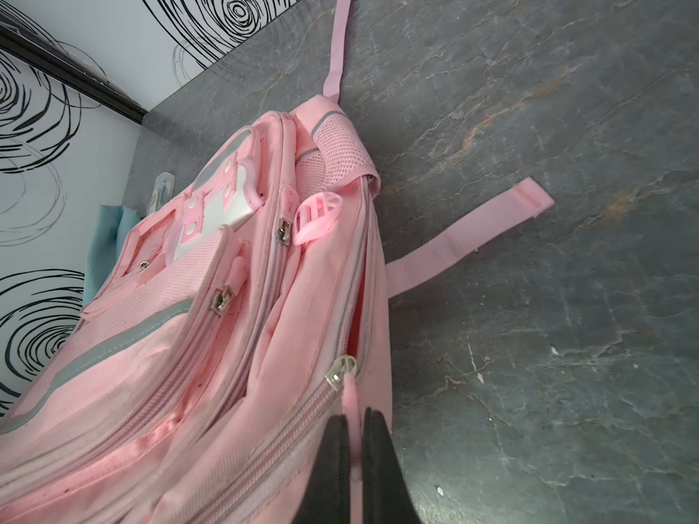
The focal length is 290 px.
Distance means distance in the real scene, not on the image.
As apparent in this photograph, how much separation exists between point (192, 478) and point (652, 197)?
0.27 meters

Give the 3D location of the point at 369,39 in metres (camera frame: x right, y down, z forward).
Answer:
(0.024, -0.242, 0.339)

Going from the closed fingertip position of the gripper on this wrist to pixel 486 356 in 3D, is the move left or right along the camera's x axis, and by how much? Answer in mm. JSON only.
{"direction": "right", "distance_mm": 95}

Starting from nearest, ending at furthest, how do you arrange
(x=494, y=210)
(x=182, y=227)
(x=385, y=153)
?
(x=494, y=210), (x=182, y=227), (x=385, y=153)

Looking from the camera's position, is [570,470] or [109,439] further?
[570,470]

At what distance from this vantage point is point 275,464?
11.5cm

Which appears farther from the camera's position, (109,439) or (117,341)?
(117,341)

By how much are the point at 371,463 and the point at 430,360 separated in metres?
0.17

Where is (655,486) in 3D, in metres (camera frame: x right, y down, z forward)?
(0.154, 0.105, 0.145)

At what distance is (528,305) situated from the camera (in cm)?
19.5

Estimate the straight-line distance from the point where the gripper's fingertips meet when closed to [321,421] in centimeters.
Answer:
2.4

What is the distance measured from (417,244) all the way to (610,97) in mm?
159

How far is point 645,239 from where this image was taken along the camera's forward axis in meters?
0.17

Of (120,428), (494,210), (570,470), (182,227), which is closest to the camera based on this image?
(120,428)

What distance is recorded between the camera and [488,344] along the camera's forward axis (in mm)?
204

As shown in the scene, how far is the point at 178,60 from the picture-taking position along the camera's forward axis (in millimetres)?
629

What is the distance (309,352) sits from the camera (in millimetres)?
126

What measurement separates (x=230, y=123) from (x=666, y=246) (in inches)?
20.87

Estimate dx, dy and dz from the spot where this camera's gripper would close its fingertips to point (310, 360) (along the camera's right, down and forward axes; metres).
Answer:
(-0.017, -0.011, 0.030)

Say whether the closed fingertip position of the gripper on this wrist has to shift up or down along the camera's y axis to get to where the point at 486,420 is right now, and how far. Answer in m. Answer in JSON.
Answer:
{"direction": "down", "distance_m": 0.049}

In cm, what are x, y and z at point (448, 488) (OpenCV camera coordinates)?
(6.7, 14.5, 19.9)

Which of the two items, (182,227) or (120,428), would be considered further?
(182,227)

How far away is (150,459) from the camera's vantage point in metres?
0.14

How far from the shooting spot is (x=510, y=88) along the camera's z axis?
234 mm

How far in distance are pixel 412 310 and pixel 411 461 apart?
0.340 ft

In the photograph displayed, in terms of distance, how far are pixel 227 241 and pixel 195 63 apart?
64.5 cm

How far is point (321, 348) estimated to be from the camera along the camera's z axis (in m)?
0.13
